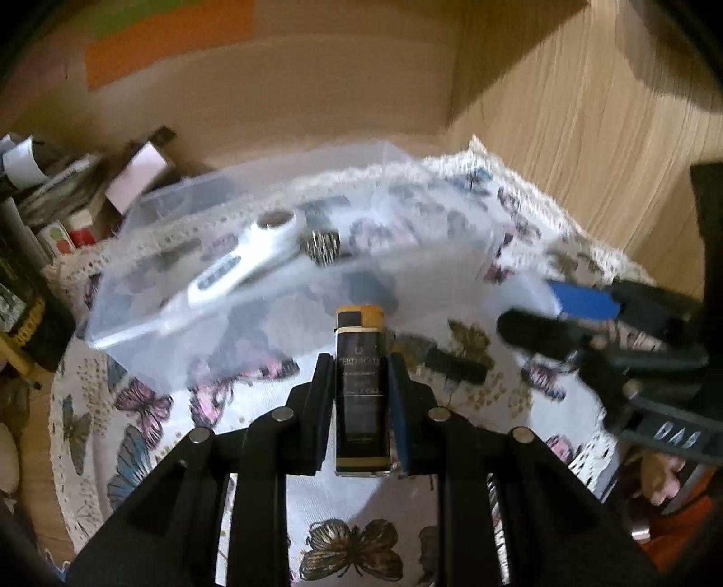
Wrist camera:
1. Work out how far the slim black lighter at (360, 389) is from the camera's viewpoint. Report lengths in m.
0.112 m.
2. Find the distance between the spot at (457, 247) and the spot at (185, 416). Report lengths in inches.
7.9 in.
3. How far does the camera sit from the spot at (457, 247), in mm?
159 mm.
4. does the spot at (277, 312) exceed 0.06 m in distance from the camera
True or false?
True.
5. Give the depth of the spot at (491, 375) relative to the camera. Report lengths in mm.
176 mm.
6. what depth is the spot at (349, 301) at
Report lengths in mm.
155 mm.
